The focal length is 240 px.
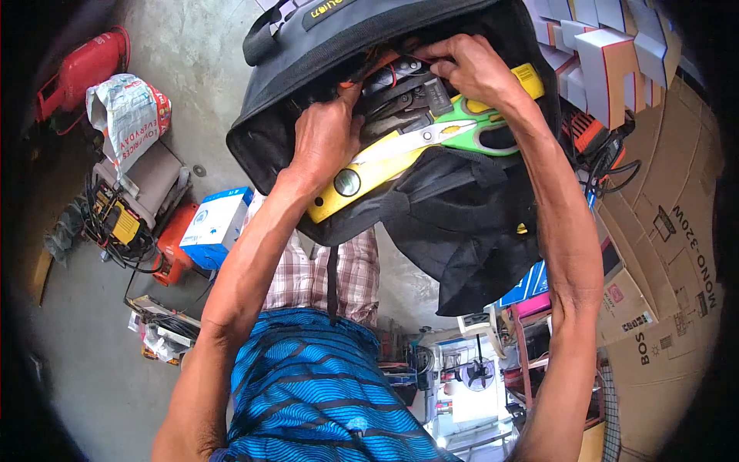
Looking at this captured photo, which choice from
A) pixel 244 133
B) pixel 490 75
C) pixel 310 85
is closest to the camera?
pixel 490 75

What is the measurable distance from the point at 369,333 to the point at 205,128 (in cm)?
112.5

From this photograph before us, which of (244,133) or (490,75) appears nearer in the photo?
(490,75)

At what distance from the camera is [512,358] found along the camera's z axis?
6.842 feet

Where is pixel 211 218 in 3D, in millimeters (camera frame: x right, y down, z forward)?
(-824, -53, 1019)

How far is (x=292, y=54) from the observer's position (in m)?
0.183

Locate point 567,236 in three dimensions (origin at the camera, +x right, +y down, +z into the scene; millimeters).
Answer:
(200, 7, 179)

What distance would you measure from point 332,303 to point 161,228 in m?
1.343

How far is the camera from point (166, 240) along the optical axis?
104.6cm

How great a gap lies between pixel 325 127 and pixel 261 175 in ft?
0.352

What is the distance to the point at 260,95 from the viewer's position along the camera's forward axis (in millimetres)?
206

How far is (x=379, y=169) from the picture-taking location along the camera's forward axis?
29.3cm

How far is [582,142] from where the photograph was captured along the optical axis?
0.299m

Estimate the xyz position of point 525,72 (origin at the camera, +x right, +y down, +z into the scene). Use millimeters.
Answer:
(200, -202, 206)

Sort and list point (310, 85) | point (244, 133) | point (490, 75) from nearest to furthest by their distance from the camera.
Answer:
point (490, 75) → point (244, 133) → point (310, 85)

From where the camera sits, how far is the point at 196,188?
1132mm

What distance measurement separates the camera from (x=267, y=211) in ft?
0.825

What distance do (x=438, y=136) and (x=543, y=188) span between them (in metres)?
0.135

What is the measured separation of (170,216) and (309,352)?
1417 millimetres

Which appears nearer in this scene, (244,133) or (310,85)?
(244,133)

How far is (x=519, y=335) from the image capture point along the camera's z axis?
1261 mm

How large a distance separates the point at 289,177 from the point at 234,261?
118 mm
